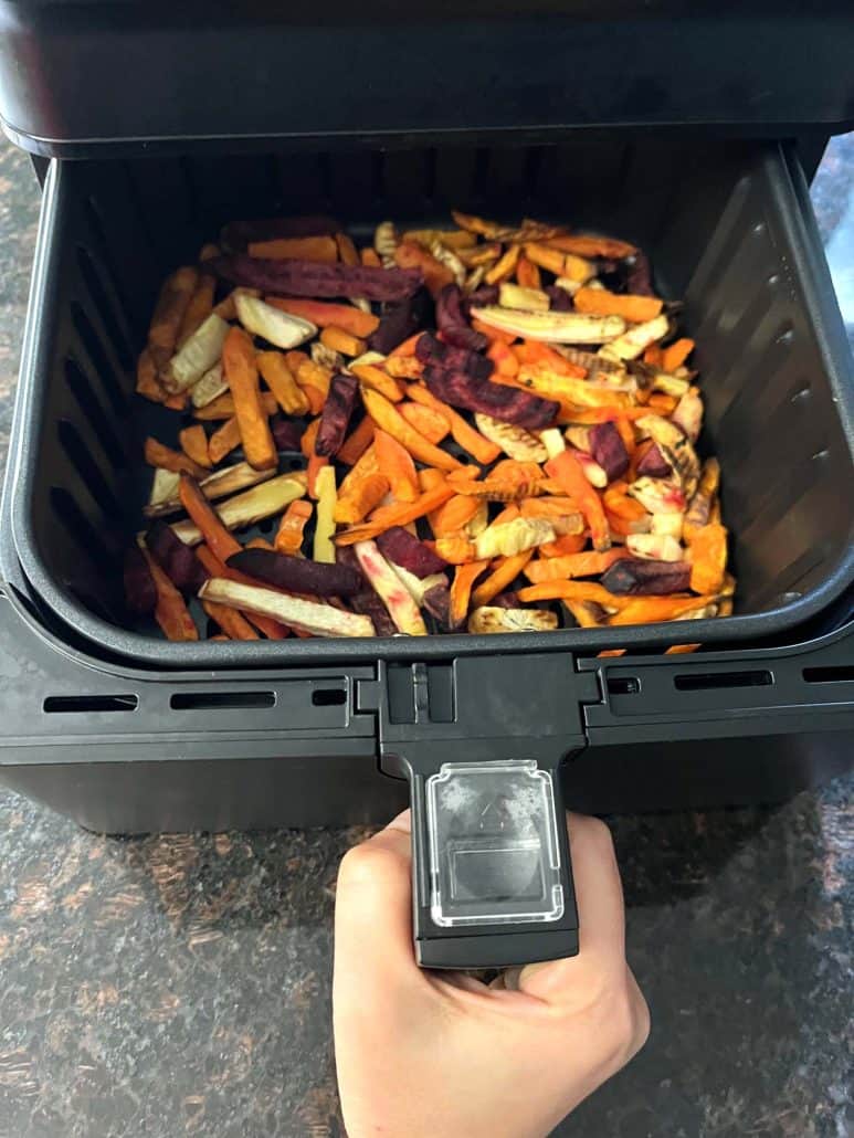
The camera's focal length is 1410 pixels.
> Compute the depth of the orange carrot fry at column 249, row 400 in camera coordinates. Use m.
~0.542 m
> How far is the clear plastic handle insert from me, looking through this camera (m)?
~0.390 m
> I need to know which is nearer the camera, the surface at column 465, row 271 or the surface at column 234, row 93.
the surface at column 234, row 93
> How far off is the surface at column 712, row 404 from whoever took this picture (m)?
~0.551 m
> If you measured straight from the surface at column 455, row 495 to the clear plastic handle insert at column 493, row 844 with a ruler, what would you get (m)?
~0.174 m
